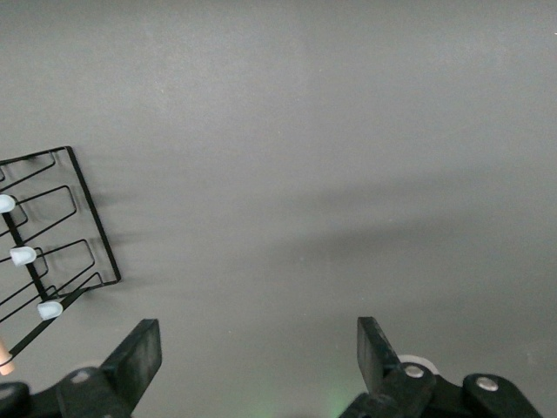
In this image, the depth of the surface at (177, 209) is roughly 53.0 cm.
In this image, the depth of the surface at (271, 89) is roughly 49.0 cm.
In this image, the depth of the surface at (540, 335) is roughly 61.7 cm.
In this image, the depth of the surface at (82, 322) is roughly 57.4 cm.
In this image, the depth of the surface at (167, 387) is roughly 61.3 cm.
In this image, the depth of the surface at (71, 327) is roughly 57.5 cm.
